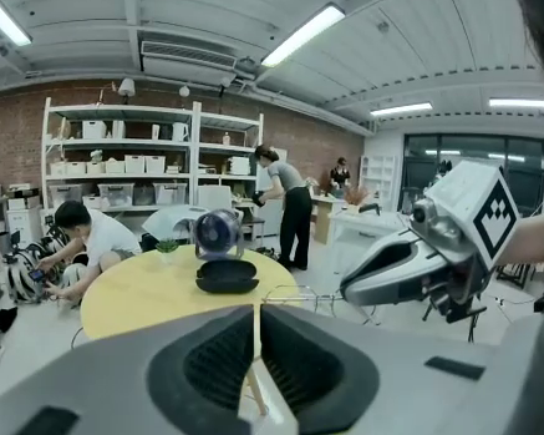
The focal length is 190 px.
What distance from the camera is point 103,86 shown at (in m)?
1.804

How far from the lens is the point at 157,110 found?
1.885 m

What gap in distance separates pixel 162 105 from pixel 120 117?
2.295 ft

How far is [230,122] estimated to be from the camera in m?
2.600

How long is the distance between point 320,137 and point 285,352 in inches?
182.34

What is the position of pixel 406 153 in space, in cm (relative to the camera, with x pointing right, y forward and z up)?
(364.3, 439.7, 167.5)

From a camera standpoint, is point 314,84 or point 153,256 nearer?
point 153,256

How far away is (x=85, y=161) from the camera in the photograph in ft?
6.067

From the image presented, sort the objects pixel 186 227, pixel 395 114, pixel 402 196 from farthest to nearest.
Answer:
pixel 402 196 → pixel 395 114 → pixel 186 227

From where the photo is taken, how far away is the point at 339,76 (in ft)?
8.885

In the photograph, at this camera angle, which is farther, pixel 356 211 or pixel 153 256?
pixel 356 211

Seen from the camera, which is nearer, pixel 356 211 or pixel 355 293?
pixel 355 293

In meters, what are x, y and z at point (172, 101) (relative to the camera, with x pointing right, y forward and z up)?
(-1.546, 2.436, 1.847)

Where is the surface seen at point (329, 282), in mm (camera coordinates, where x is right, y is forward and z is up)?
(650, 2033, -727)

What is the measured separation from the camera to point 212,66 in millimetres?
2126

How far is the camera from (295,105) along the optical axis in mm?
3268

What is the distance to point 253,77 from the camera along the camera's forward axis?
265.3 centimetres

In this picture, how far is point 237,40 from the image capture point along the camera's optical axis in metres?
1.896

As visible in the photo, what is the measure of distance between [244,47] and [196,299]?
10.024ft

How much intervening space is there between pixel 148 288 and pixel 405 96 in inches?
181.10

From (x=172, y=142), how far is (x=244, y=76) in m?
1.636

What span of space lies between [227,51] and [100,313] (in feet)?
10.167

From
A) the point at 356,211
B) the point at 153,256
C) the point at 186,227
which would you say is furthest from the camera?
the point at 186,227
